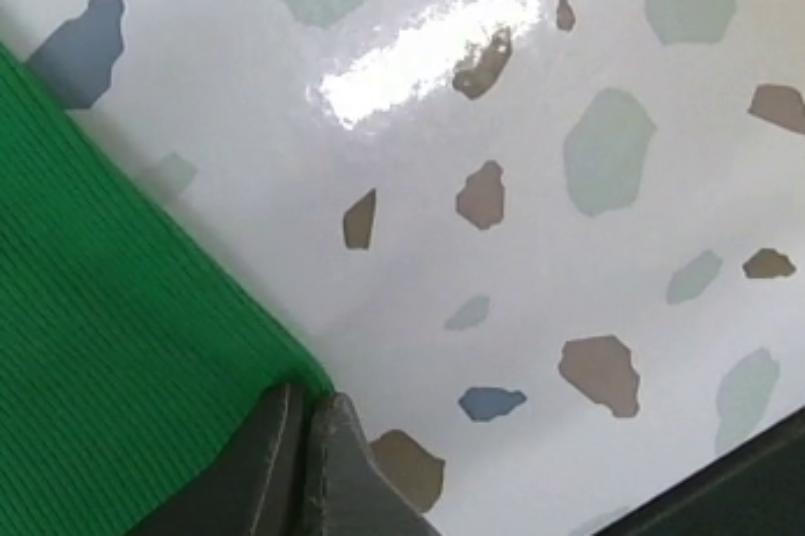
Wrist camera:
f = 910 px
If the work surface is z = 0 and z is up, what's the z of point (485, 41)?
It's 0.0cm up.
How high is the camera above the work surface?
It's 13.7cm up.
